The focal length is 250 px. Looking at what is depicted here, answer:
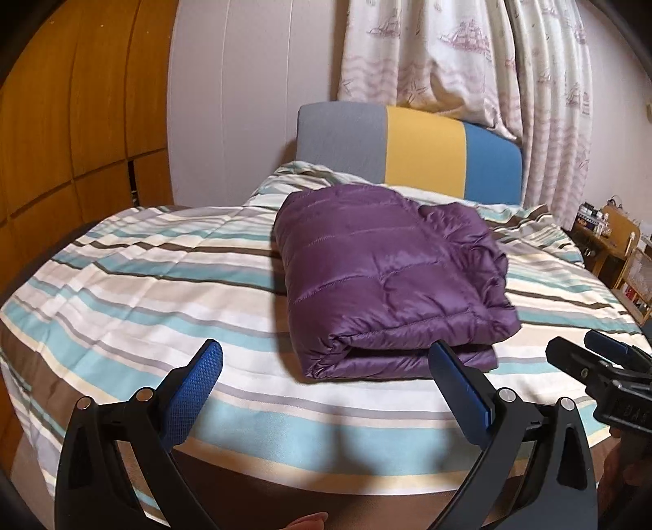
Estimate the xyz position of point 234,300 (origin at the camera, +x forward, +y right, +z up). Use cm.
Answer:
(30.0, -11.4, -3.3)

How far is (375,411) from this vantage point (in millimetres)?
192

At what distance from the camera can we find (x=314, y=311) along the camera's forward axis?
0.190 meters

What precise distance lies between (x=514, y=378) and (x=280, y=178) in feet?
2.937

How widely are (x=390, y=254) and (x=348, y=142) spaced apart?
0.956 meters

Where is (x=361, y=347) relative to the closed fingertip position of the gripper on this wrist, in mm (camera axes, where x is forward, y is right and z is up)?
(46, 26, -19)

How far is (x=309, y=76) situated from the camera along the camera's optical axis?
1097 mm

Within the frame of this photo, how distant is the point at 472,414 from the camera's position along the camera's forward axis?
0.065 meters

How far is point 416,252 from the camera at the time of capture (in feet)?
0.762

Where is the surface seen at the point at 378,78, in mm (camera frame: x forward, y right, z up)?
(1010, 273, 1017)

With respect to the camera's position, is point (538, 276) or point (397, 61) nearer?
point (538, 276)

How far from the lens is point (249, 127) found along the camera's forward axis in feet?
4.196

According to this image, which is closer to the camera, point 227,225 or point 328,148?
point 227,225

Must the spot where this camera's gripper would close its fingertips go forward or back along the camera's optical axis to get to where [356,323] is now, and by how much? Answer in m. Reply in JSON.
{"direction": "forward", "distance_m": 0.045}

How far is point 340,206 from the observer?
31.1cm

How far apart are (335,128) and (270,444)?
113.9 centimetres

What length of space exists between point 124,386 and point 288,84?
152.8 centimetres

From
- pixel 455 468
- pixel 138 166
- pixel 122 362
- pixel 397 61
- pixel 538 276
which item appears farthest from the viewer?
pixel 138 166

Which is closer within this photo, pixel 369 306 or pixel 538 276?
pixel 369 306

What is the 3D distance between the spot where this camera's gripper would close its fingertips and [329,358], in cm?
6.3

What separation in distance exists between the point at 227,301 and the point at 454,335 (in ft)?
0.838

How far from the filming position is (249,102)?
3.947 ft

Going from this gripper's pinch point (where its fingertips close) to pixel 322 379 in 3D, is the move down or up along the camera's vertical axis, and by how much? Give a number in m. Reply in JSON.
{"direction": "down", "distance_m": 0.063}

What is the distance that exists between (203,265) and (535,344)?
1.703 feet

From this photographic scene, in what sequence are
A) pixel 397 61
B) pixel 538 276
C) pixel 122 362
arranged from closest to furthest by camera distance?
pixel 122 362, pixel 538 276, pixel 397 61

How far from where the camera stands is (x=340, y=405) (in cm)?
19.7

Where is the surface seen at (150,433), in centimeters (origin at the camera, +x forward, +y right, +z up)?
(4.6, -4.9, -4.4)
